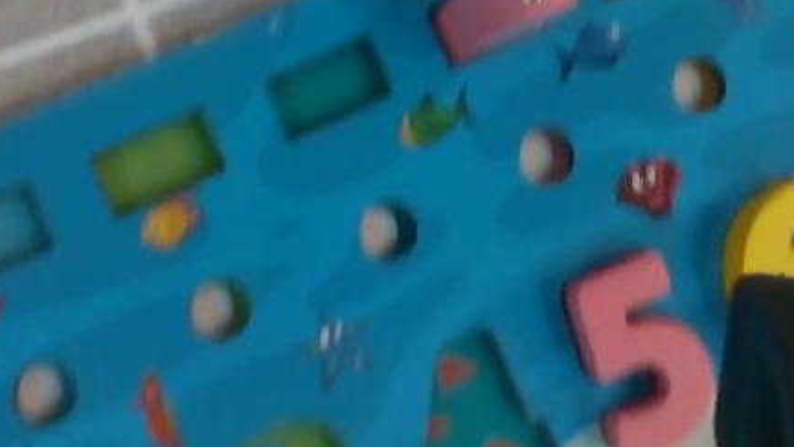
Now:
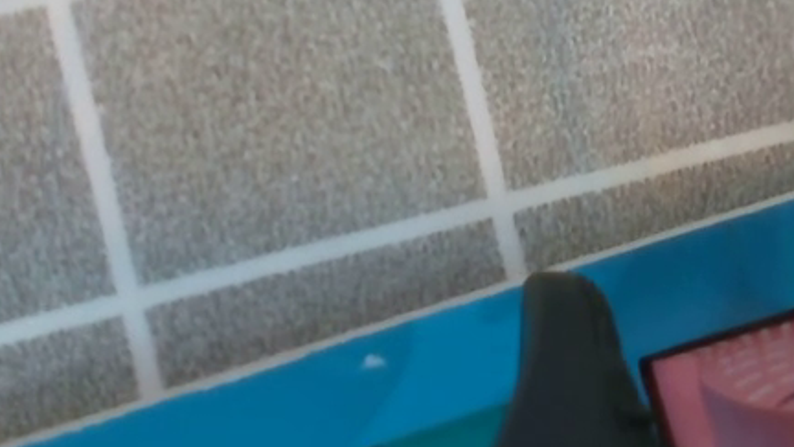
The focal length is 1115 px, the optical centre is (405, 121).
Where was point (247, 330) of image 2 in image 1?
[204, 19]
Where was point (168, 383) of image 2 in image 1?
[161, 52]
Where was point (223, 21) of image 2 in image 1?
out of view
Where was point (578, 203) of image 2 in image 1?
out of view
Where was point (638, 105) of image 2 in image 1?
out of view
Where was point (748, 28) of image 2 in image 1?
out of view
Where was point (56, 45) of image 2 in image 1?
out of view
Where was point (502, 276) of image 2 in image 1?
out of view
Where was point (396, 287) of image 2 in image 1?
out of view
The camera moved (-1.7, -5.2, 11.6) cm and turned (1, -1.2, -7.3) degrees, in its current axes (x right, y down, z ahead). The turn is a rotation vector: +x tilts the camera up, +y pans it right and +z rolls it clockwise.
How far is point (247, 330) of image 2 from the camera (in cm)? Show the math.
Same point in image 1: (204, 19)
Lens distortion: small
With the camera's turn undone = (204, 19) rotated by (-1, 1.2, 7.3) degrees = (242, 16)
Shift in y = 16 − 330 = -314 px
Pixels from centre = 16 − 121 = -105 px
Depth = (focal length × move down − pixels from centre × move ahead) / shift = (1115 × (-5.2) − (-105) × 11.6) / (-314) = (-5798 − (-1218)) / (-314) = -4580 / (-314) = 14.6 cm
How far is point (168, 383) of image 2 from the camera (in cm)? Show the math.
Same point in image 1: (161, 52)
Lens distortion: small
With the camera's turn undone = (161, 52) rotated by (-1, 1.2, 7.3) degrees = (195, 43)
Shift in y = 43 − 383 = -340 px
Pixels from centre = 43 − 121 = -78 px
Depth = (focal length × move down − pixels from centre × move ahead) / shift = (1115 × (-5.2) − (-78) × 11.6) / (-340) = (-5798 − (-904.8)) / (-340) = -4893.2 / (-340) = 14.4 cm
